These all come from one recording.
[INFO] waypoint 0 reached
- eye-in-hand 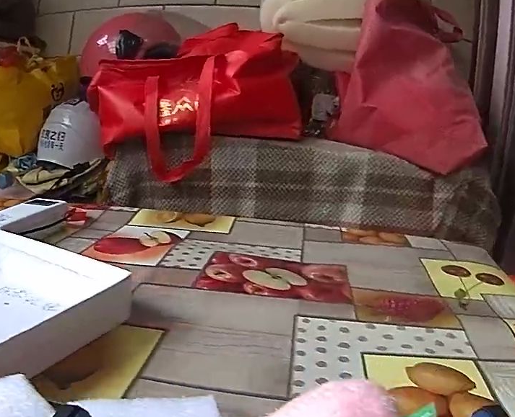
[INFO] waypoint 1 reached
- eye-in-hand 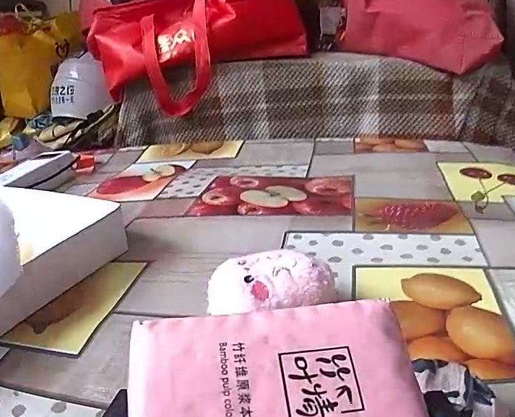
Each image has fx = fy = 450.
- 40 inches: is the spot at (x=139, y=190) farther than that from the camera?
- No
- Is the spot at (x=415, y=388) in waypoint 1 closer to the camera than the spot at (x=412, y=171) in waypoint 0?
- Yes
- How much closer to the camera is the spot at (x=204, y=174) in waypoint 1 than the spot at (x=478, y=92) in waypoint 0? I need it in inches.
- 12.6 inches
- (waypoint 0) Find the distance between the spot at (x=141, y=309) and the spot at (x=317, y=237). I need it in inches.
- 12.7 inches
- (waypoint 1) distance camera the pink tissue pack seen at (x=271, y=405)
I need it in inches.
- 3.6 inches
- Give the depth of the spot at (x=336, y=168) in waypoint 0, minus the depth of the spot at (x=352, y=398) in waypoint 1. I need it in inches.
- 27.0 inches
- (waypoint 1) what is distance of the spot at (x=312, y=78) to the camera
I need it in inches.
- 29.0 inches
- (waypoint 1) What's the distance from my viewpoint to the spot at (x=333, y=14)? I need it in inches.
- 33.6 inches
